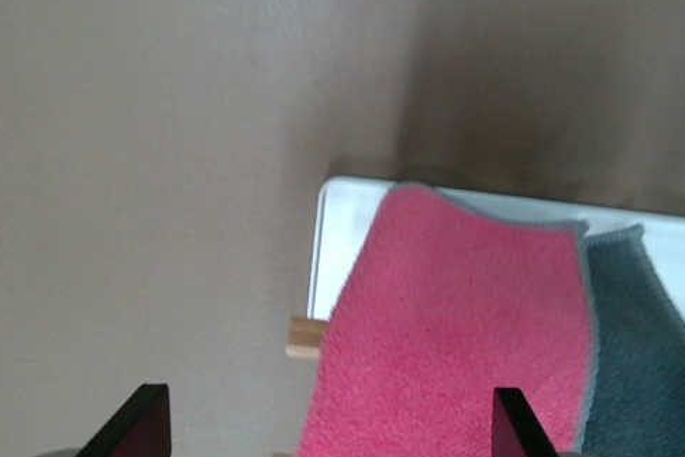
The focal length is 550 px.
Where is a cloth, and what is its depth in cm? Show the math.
Location: (463, 303)
Endpoints: (322, 346), (585, 418)
Size in the image = √((585 - 322)² + (418 - 346)²) = 273 px
True size ≈ 9.7 cm
Distance = focal length × true size / size in the image = 550 × 9.7 / 273 = 19.5 cm
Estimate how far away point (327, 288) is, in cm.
30.9
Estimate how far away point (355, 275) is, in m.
0.221
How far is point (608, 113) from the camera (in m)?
0.275
